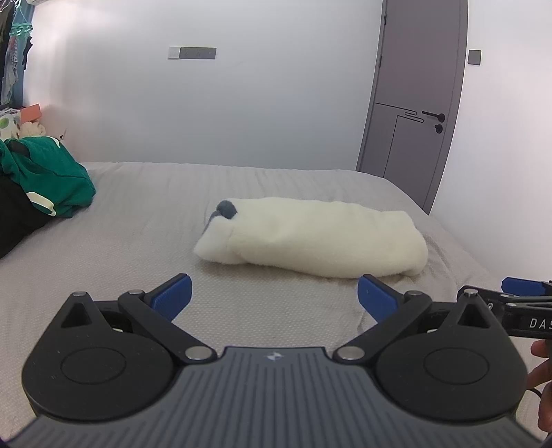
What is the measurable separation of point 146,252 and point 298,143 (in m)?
1.657

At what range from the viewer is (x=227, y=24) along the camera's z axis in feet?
4.532

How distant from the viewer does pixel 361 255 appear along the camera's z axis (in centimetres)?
44.6

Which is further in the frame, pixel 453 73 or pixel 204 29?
pixel 204 29

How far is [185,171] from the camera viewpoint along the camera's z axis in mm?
924

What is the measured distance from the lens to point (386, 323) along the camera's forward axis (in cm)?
7.4

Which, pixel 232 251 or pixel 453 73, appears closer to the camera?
pixel 232 251

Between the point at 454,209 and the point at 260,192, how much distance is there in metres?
1.080

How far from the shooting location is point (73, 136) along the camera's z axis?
4.670 ft

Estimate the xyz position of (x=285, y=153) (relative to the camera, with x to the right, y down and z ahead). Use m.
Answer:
(0.053, -0.495, 1.952)

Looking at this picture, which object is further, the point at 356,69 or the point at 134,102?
the point at 356,69

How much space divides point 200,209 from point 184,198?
8.9 cm

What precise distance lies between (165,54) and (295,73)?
96.6cm

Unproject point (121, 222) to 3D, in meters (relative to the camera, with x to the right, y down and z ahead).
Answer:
(-0.401, 0.014, 0.560)

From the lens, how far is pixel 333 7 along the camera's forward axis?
1.446m

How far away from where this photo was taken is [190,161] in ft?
5.886

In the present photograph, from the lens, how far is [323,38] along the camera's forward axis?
157.4 centimetres

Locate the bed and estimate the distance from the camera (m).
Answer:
(137,261), 0.446 m
